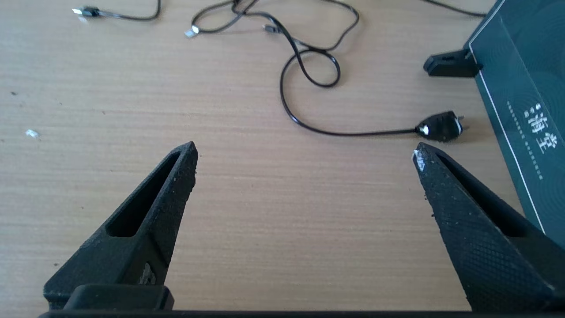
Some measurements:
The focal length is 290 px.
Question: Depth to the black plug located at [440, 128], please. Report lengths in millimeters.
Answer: 290

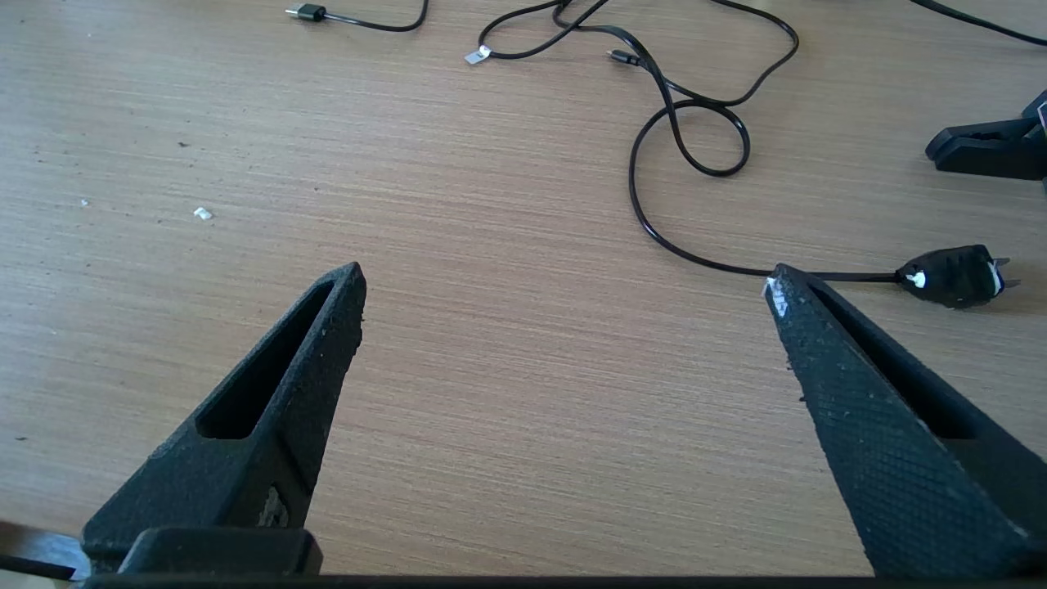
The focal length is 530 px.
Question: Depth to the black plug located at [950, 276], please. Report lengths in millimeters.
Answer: 261

